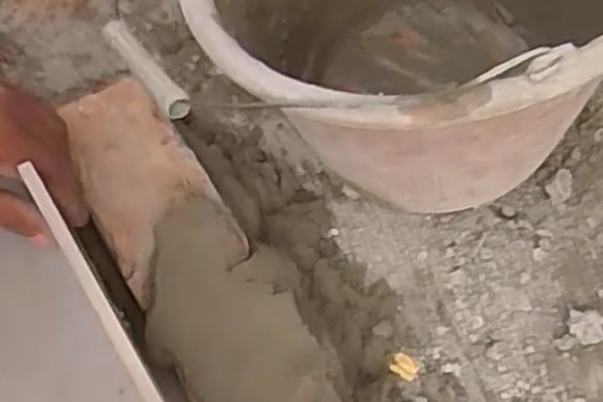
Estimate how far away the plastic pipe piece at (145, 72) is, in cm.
41.9
